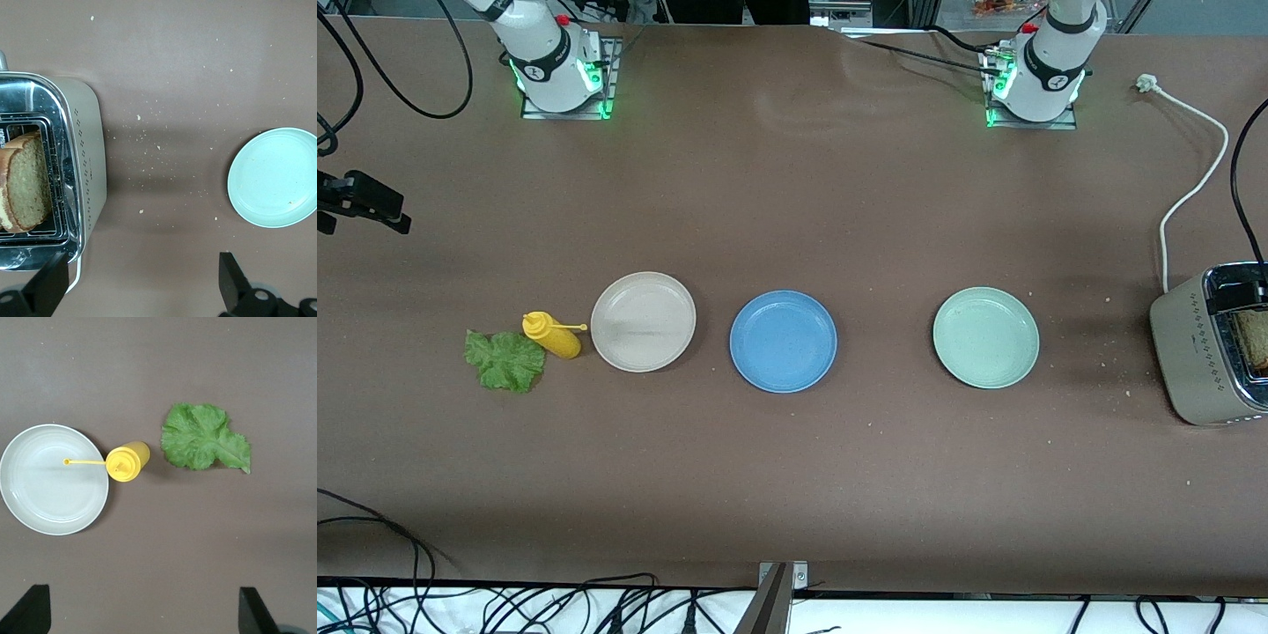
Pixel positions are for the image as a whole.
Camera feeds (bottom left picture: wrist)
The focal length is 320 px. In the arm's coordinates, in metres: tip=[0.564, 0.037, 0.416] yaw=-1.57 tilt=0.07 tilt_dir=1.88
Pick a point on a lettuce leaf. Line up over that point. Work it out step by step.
Lettuce leaf: pixel (202, 438)
Going straight down, the gripper lands at: (175, 478)
Offset right in the picture ~ 0.046 m
Offset up in the picture ~ 0.070 m
Picture right, in the arm's axes = (cos(yaw), sin(yaw)) = (cos(-1.57), sin(-1.57)) = (0.001, -1.000)
Picture up, in the arm's axes = (-sin(yaw), cos(yaw)) = (1.000, 0.001)
Move = offset right * picture right + offset up * picture up = 0.046 * (0.001, -1.000) + 0.070 * (1.000, 0.001) = (0.070, -0.046) m
Goal = tip + move = (0.564, 0.037) + (0.070, -0.046) = (0.634, -0.009) m
Distance to move = sqrt(0.070**2 + (-0.046)**2) = 0.084 m
Lined up to begin with (within 0.02 m)? 0.084 >= 0.02, so no
